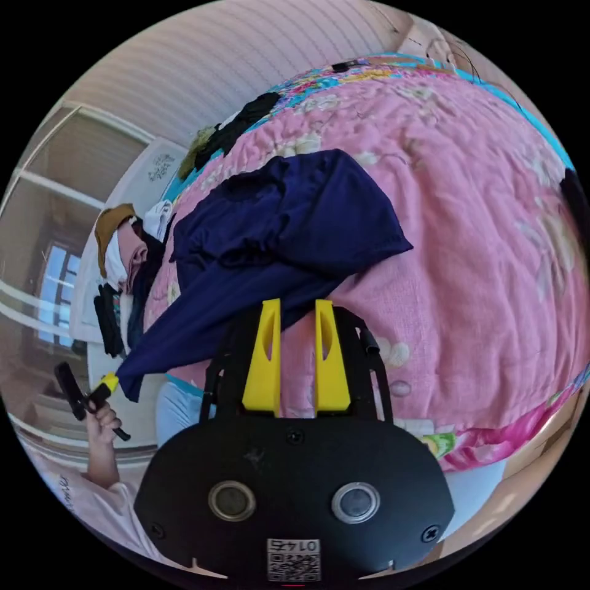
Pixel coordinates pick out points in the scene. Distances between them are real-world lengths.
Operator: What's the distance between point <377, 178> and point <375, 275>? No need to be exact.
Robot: 113 mm
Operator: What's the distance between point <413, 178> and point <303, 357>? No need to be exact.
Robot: 214 mm
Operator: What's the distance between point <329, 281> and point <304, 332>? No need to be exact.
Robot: 51 mm
